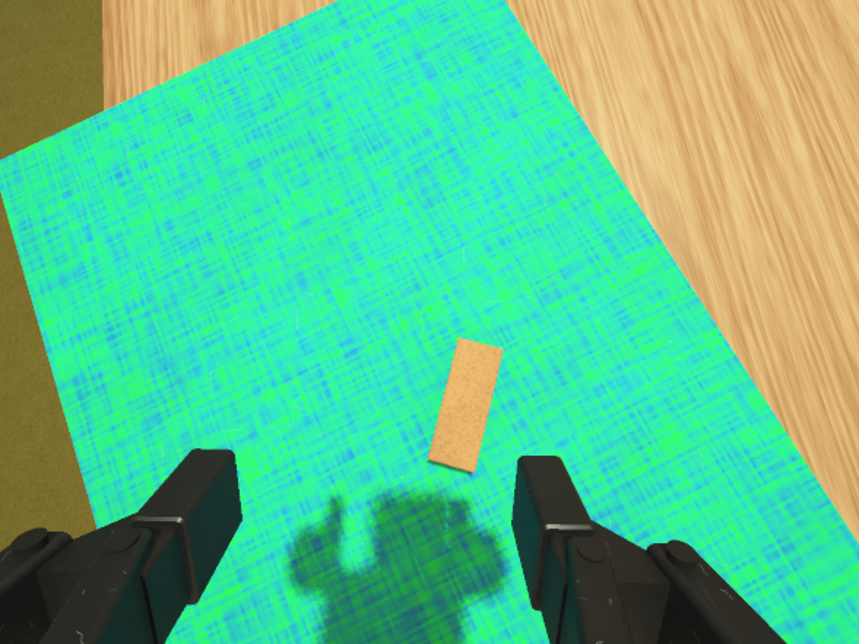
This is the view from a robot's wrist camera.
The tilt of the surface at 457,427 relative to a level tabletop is 0 deg.
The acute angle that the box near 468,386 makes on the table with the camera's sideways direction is 75 deg.
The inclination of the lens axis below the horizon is 81 deg.
